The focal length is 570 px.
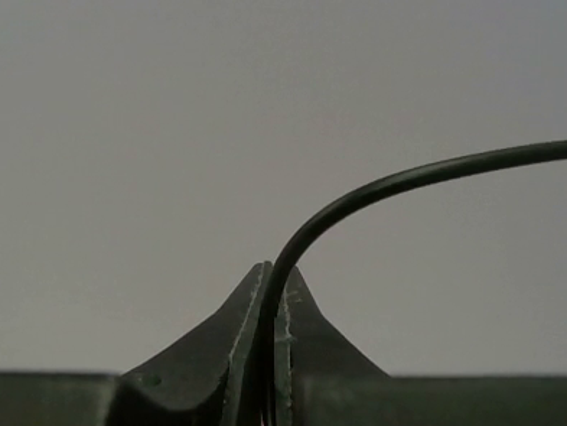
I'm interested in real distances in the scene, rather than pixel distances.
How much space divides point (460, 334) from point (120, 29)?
0.330 meters

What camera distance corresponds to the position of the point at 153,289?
52.8cm

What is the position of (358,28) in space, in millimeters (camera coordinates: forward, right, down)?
(328, 44, -108)

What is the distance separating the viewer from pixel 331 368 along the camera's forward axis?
0.081 metres

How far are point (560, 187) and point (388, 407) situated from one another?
1.123 feet

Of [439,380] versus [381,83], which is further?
[381,83]

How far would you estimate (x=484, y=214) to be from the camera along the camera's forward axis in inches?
14.34

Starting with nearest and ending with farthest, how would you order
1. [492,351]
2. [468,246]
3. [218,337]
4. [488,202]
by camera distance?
[218,337] < [488,202] < [468,246] < [492,351]

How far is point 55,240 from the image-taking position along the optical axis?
539mm

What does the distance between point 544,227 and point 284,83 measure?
0.190 metres

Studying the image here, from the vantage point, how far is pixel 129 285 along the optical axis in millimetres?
537

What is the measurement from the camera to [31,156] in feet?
1.591

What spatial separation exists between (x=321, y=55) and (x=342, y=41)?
0.055 ft

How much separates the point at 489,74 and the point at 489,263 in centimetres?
13.4

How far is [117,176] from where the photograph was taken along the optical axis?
46.2cm

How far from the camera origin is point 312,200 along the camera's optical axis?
1.335 ft

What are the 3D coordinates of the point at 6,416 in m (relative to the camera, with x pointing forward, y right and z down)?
(0.034, -0.016, 0.012)

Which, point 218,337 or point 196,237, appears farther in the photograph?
point 196,237

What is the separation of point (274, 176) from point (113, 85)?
0.443 feet

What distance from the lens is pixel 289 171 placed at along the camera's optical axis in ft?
1.312

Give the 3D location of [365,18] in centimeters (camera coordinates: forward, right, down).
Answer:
(32.3, 4.7, -11.2)

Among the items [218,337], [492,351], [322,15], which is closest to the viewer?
[218,337]

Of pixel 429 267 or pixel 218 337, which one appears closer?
pixel 218 337
